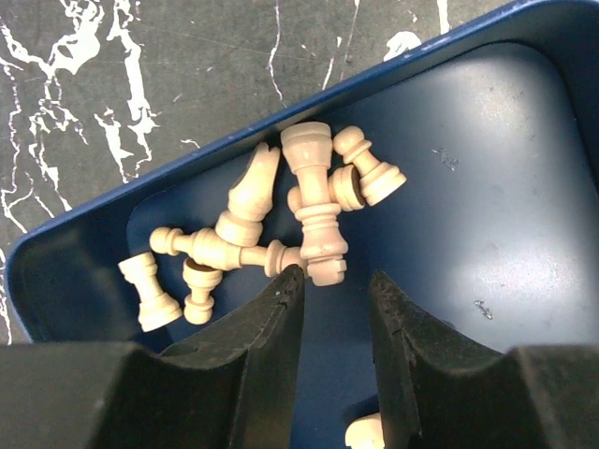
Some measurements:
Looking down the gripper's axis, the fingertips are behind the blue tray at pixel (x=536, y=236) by 0.9 centimetres.
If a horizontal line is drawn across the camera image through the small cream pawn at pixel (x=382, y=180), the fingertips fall below it.
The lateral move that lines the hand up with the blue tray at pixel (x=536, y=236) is 7.3 centimetres to the right.
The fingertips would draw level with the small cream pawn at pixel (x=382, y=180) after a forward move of 1.8 centimetres.
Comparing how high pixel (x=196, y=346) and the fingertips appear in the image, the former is lower.
